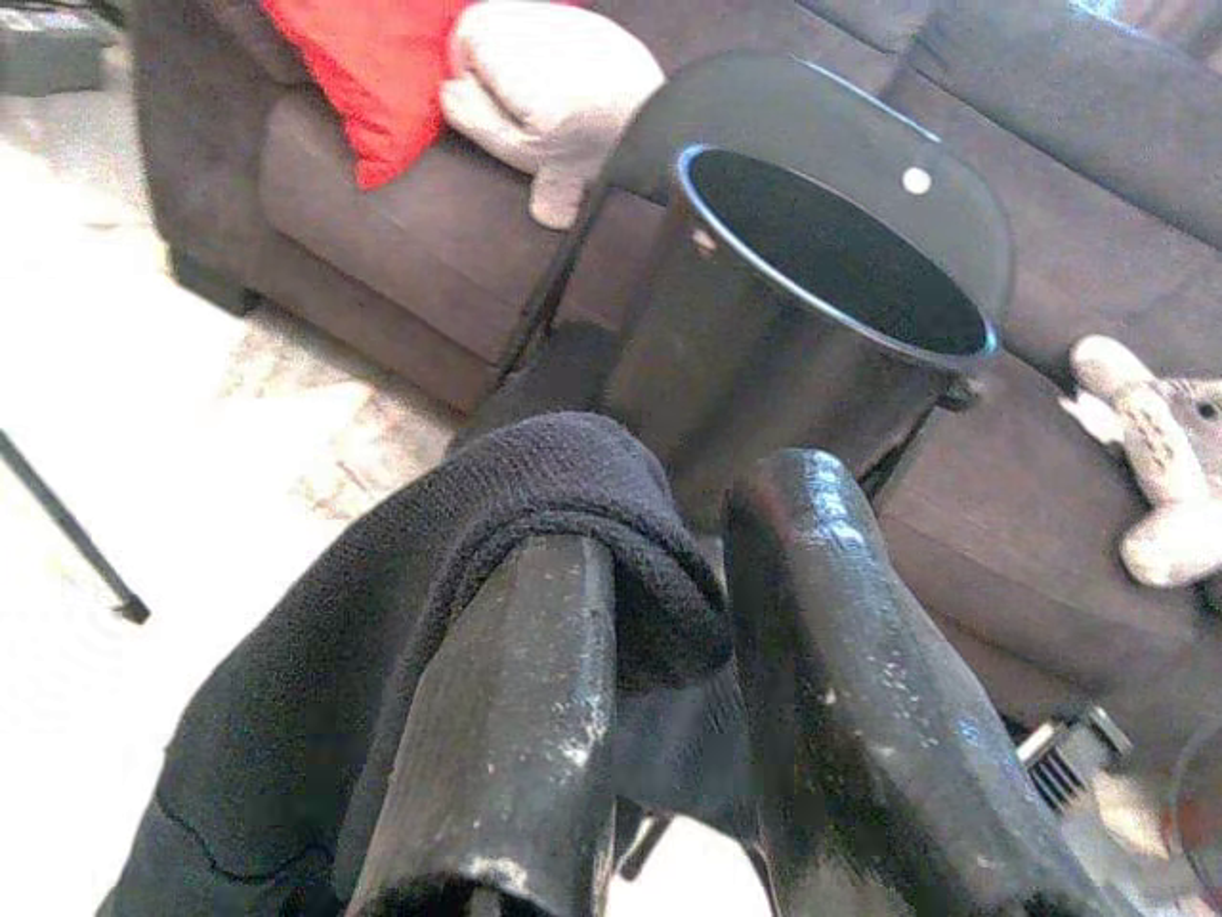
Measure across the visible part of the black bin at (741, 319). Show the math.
Physical size ≈ 25.6 cm
Edges: (659, 239), (883, 459)
Size in the image = sqrt((883 - 659)^2 + (459 - 239)^2) = 314 px
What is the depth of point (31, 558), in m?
0.821
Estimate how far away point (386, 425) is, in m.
1.149
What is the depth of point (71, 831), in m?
0.686
